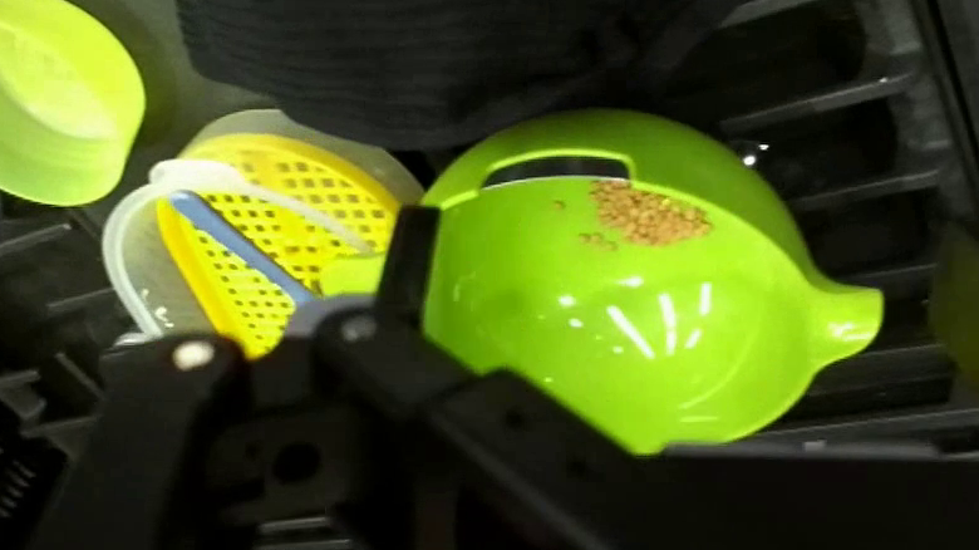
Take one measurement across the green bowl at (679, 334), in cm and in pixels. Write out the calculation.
Real size: about 17.6 cm
Opposite edges: (441, 178), (818, 369)
Size in pixels = sqrt((818 - 441)^2 + (369 - 178)^2) = 423 px
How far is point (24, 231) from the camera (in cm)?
62.9
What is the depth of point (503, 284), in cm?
48.5
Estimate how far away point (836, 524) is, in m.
0.086
